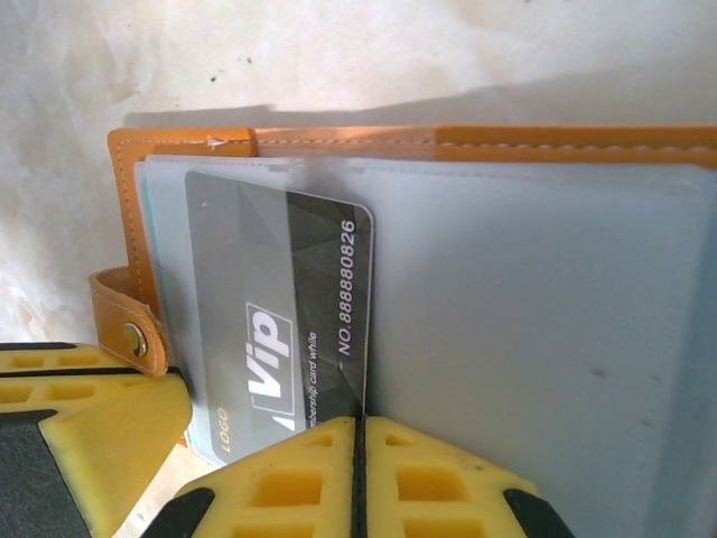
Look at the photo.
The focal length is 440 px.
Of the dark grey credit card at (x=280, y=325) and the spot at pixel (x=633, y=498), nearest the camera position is the spot at pixel (x=633, y=498).
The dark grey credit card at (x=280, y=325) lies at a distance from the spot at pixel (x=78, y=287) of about 120 mm.
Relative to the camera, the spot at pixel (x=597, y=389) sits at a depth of 64 mm.
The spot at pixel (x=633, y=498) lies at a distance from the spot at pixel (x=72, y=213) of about 183 mm.
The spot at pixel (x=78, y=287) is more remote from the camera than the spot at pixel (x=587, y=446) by 105 mm.
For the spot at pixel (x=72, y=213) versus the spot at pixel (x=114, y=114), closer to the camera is the spot at pixel (x=114, y=114).
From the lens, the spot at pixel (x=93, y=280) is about 127 mm away.
